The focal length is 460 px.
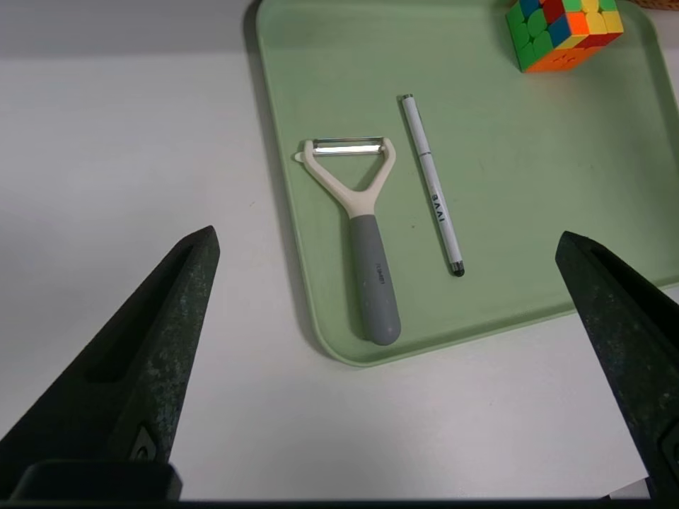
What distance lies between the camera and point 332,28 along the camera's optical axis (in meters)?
0.338

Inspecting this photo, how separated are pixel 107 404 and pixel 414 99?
0.316m

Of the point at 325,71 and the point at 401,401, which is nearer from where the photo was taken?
the point at 401,401

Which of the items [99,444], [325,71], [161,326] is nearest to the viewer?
[99,444]

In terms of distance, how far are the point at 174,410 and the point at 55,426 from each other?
2.7cm

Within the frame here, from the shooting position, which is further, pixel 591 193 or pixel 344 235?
pixel 591 193

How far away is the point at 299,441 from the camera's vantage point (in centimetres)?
28.2

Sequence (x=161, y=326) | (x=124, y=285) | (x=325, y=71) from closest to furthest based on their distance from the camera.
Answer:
(x=161, y=326)
(x=124, y=285)
(x=325, y=71)

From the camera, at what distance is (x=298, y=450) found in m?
0.281

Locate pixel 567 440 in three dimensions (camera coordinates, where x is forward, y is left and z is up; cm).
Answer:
(33.5, -17.2, -14.0)

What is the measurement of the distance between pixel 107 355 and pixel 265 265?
215 millimetres

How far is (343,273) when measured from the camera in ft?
1.006

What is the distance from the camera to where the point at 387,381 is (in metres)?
0.305

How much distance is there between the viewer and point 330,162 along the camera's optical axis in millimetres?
318

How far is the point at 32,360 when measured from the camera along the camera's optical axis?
25.1 centimetres

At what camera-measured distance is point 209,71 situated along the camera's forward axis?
12.13 inches

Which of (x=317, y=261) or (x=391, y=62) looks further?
(x=391, y=62)

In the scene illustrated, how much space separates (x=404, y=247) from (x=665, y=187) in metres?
0.272

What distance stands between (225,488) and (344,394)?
0.088 m

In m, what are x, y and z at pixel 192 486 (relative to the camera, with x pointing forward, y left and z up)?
(0.261, 0.084, -0.133)

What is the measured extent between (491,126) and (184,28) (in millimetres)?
238

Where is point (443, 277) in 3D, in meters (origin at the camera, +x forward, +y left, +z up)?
(0.327, -0.075, -0.017)

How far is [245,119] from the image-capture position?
0.309 metres
